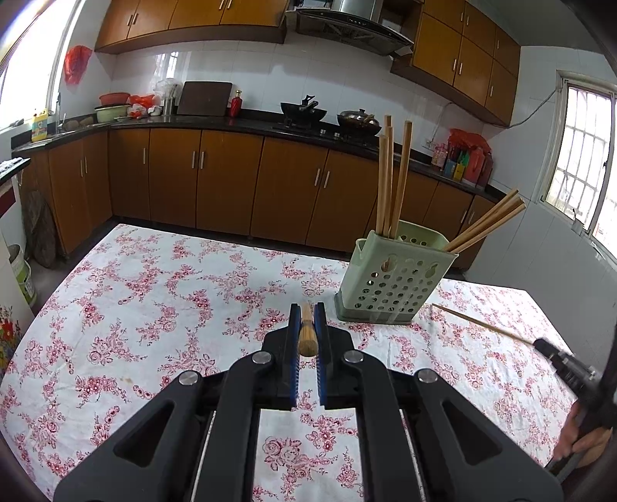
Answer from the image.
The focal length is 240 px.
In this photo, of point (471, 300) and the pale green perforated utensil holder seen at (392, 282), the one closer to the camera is the pale green perforated utensil holder seen at (392, 282).
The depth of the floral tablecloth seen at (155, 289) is 27.8 cm.
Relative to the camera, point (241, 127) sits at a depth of 116.1 cm.
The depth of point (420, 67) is 112.1 cm.
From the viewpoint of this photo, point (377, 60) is 137.7 cm away.
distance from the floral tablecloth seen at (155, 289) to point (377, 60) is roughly 205.4 cm
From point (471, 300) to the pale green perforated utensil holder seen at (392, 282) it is 31.1 cm.
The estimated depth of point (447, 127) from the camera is 166.0 cm.
